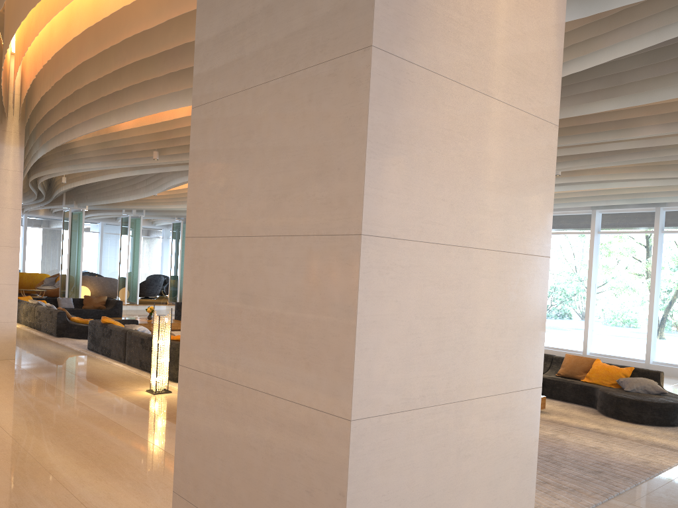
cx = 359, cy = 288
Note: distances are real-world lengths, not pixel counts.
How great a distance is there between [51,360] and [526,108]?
9666 millimetres

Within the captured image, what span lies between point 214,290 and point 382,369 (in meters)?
0.97

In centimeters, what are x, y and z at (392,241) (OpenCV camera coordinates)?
(12, -16, 206)

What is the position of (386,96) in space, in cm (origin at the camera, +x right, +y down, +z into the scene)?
(9, -65, 200)

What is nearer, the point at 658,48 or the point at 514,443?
the point at 514,443

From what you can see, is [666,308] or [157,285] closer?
[666,308]

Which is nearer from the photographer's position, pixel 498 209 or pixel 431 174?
pixel 431 174

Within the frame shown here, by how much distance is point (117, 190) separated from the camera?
16.9 meters

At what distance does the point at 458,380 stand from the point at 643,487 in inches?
149

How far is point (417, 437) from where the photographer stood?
2.21m

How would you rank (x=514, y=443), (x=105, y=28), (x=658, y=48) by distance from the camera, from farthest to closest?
1. (x=105, y=28)
2. (x=658, y=48)
3. (x=514, y=443)

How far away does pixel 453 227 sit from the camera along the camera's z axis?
2288mm

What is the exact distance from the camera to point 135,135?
9770 mm

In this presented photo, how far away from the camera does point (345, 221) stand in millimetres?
2012

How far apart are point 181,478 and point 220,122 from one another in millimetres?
1687

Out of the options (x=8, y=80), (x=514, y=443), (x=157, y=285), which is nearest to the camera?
(x=514, y=443)

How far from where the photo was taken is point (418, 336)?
2.18 meters

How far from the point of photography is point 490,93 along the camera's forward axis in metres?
2.41

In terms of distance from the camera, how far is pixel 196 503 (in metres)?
2.71

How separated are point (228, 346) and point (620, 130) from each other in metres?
6.00

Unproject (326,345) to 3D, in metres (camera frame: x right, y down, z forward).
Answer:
(-0.11, 0.20, 2.07)

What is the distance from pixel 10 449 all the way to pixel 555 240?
12235mm

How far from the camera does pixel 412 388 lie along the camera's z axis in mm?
2174
